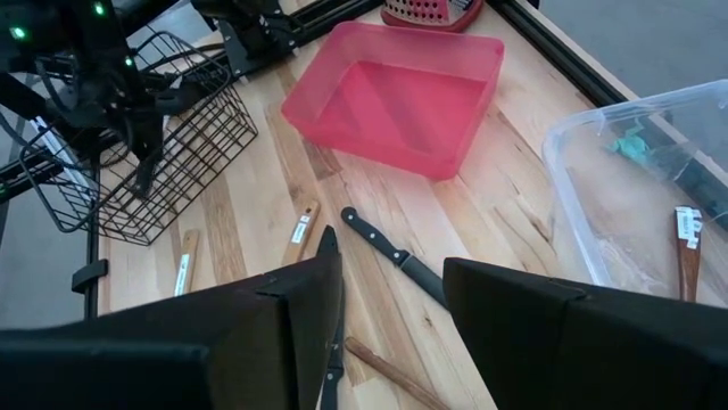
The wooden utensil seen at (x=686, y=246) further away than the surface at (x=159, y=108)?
No
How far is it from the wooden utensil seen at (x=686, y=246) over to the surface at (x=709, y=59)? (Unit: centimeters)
I'd say 153 centimeters.
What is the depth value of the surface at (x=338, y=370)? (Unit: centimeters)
About 39 centimeters from the camera.
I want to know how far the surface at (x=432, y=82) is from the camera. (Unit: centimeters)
Approximately 54 centimeters.
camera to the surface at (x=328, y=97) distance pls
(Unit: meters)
I'd estimate 0.58 meters.
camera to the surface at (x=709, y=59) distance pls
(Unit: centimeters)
It's 136 centimeters away.
